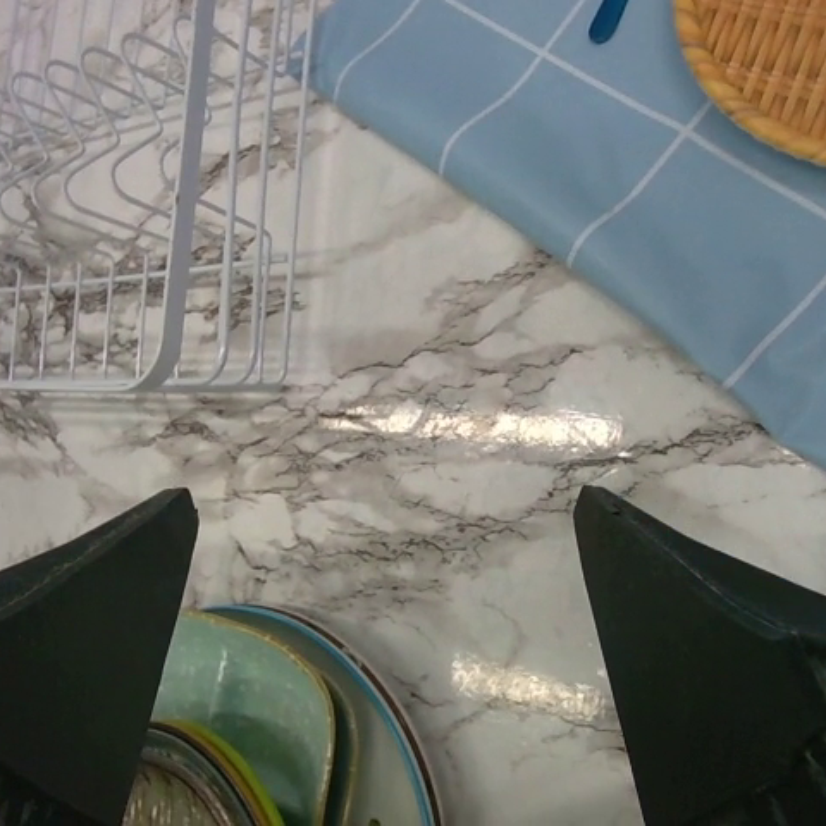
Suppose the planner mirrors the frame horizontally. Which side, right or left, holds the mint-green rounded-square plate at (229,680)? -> Right
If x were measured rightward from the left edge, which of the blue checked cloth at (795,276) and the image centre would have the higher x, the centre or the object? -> The object
